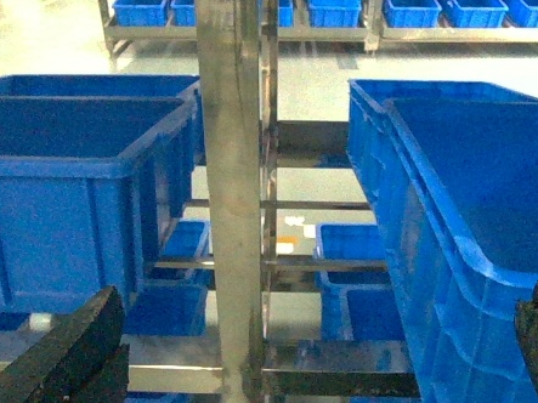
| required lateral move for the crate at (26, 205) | left |
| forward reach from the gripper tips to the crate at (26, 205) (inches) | 12.4 |
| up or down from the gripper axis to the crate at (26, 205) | down |
